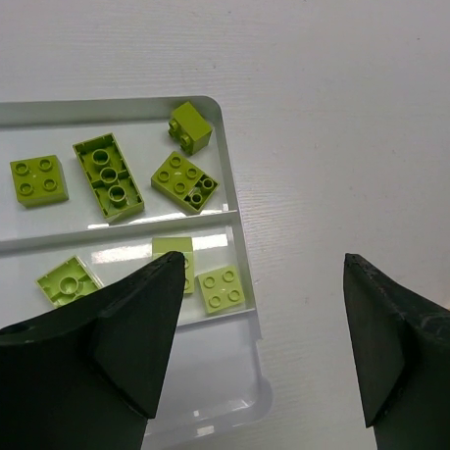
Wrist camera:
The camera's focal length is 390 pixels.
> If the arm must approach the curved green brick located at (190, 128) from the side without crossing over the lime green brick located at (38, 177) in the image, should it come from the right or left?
right
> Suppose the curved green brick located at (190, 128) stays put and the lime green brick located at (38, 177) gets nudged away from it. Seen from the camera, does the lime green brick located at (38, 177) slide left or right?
left
